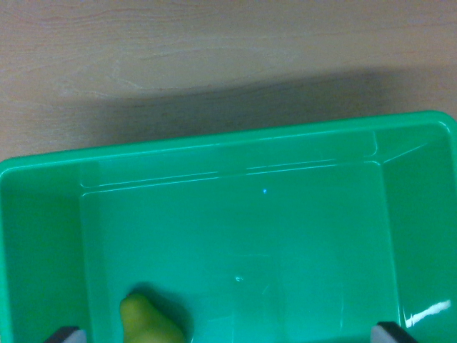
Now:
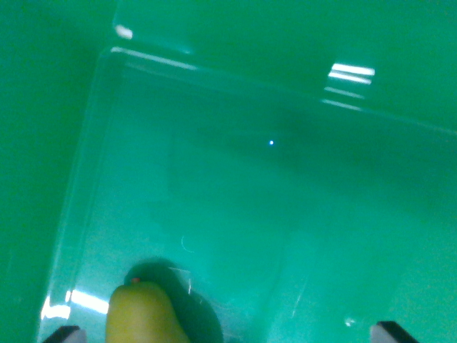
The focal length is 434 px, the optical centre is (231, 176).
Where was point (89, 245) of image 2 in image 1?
[103, 286]
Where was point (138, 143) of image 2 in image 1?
[110, 231]
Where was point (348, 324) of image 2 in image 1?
[237, 279]
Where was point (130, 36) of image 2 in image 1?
[93, 187]
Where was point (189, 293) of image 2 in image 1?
[157, 292]
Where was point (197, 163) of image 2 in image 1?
[139, 229]
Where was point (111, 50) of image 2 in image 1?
[83, 194]
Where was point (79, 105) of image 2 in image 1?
[77, 223]
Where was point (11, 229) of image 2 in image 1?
[65, 287]
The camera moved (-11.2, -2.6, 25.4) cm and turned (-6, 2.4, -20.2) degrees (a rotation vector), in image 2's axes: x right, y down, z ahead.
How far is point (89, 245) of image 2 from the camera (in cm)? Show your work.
Same point in image 1: (103, 286)
Lens distortion: small
Without the rotation = (103, 286) rotated by (6, -2.4, 20.2) degrees = (63, 187)
Shift in y = 187 - 245 = -58 px
Pixels from centre = 187 - 176 = 11 px
Depth = (focal length × move down - pixels from centre × move ahead) / shift = (434 × (-2.6) - 11 × 25.4) / (-58) = (-1128.4 - 279.4) / (-58) = -1407.8 / (-58) = 24.3 cm
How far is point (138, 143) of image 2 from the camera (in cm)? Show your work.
Same point in image 1: (110, 231)
Lens distortion: small
Without the rotation = (110, 231) rotated by (6, -2.4, 20.2) degrees = (87, 138)
Shift in x = 87 - 138 = -51 px
Pixels from centre = 87 - 231 = -144 px
Depth = (focal length × move right - pixels from centre × move ahead) / shift = (434 × (-11.2) - (-144) × 25.4) / (-51) = (-4860.8 - (-3657.6)) / (-51) = -1203.2 / (-51) = 23.6 cm
